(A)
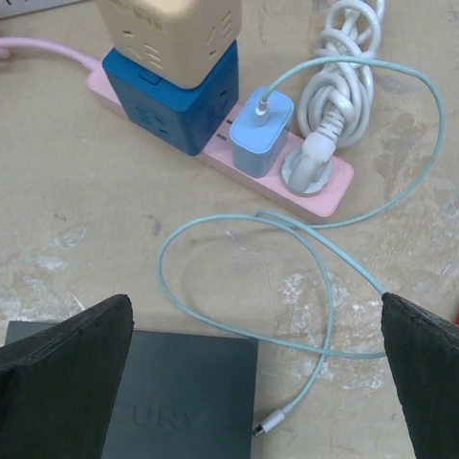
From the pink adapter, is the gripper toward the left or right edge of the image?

left

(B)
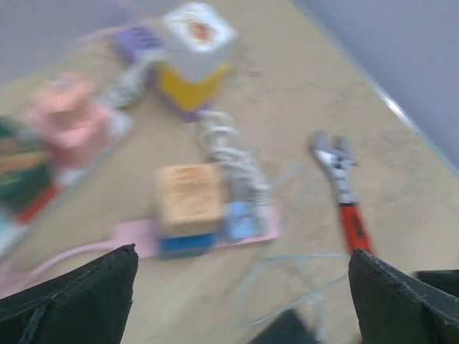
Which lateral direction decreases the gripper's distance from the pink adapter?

left

